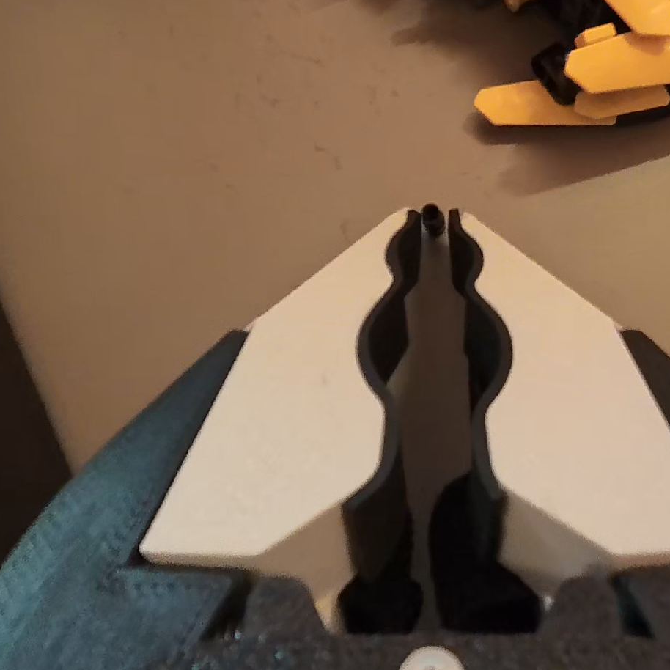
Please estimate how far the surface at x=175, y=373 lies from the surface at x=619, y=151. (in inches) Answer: about 5.3 in
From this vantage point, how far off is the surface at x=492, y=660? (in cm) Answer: about 5.3 cm
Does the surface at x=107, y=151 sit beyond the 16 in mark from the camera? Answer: no
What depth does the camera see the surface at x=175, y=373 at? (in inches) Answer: about 6.5 in
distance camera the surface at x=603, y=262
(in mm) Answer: about 148 mm
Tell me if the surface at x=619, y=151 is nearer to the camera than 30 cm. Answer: yes
